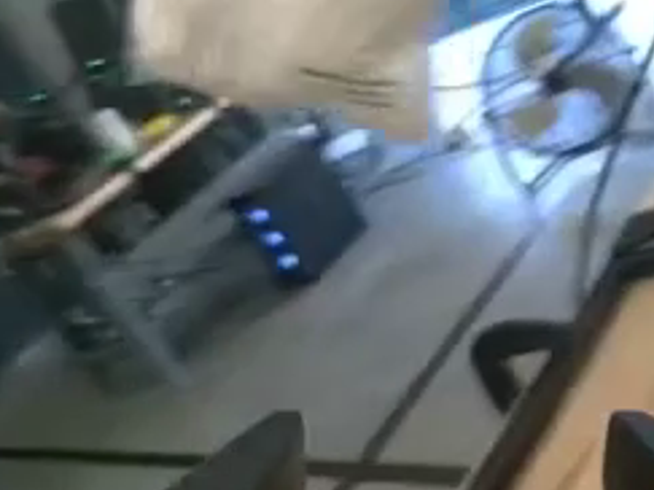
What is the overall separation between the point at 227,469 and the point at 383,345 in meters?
3.015

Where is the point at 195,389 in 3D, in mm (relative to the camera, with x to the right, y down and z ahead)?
(-551, 613, 3715)

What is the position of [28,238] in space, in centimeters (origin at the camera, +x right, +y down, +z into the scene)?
(-119.9, -2.2, 362.5)

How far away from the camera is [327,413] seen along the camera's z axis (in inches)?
112.54

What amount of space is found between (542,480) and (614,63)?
9.846ft

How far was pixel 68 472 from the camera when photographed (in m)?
3.671

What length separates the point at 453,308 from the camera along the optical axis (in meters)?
3.012

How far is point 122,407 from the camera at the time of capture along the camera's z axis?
4001mm

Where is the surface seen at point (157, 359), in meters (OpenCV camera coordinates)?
(-0.705, 0.484, 3.704)

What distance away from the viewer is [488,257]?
10.551 feet

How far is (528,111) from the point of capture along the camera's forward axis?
349.2 centimetres

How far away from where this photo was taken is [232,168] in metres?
4.008

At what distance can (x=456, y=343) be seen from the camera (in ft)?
9.150

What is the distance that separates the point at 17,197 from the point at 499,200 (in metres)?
2.050

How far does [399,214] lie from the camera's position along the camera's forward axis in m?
4.241

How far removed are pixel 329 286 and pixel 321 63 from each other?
3.729 m

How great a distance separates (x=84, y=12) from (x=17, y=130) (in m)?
0.640
